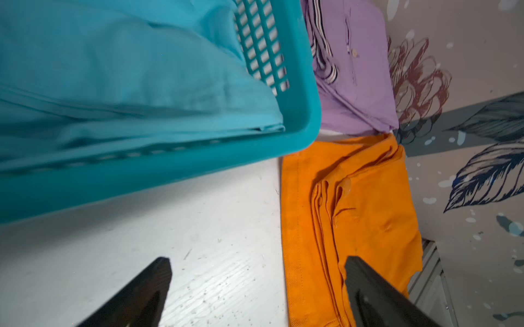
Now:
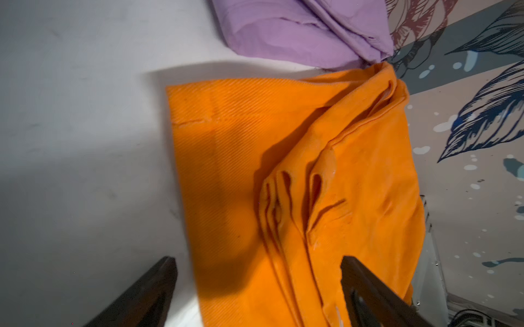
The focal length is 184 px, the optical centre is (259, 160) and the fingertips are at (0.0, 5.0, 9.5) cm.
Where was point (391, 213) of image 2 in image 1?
[390, 232]
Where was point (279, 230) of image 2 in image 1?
[320, 210]
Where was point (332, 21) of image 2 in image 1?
[355, 110]
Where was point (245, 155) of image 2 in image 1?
[309, 171]
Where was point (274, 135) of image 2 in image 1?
[321, 165]
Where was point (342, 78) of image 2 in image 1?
[359, 141]
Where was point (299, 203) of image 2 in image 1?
[330, 200]
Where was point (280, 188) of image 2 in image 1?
[323, 188]
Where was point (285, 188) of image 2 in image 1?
[325, 189]
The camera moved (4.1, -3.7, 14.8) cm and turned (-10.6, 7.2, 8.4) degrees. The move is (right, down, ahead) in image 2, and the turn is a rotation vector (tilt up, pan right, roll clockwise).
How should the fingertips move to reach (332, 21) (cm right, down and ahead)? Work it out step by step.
Match in image 1: (355, 110)
Lens distortion: small
Without the rotation = (355, 110) rotated by (10.6, -7.2, -8.4) degrees = (322, 63)
Parallax in y = 63 - 21 = 42 px
Pixels from centre = 63 - 160 = -97 px
Depth = (focal length × move down - pixels from centre × move ahead) / parallax = (184 × (-3.7) - (-97) × 14.8) / 42 = (-680.8 - (-1435.6)) / 42 = 754.8 / 42 = 18.0 cm
Right of the camera ≈ 7.2 cm
Down from the camera ≈ -12.7 cm
Offset = (right, down, depth) - fingertips = (7.2, -12.7, 18.0) - (0.0, 5.0, 9.5) = (7.2, -17.7, 8.5) cm
Between the fingers? no
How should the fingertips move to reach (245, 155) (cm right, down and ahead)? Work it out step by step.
Match in image 1: (309, 171)
Lens distortion: small
Without the rotation = (309, 171) rotated by (10.6, -7.2, -8.4) degrees = (284, 131)
Parallax in x = 284 - 245 = 39 px
Pixels from centre = 284 - 259 = 25 px
Depth = (focal length × move right - pixels from centre × move ahead) / parallax = (184 × 4.1 - 25 × 14.8) / 39 = (754.4 - 370) / 39 = 384.4 / 39 = 9.9 cm
Right of the camera = (x - centre x) × depth / focal length = (245 - 259) × 9.9 / 184 = -0.8 cm
Down from the camera = (y - centre y) × depth / focal length = (155 - 160) × 9.9 / 184 = -0.3 cm
Offset = (right, down, depth) - fingertips = (-0.8, -0.3, 9.9) - (0.0, 5.0, 9.5) = (-0.8, -5.3, 0.4) cm
Between the fingers? no
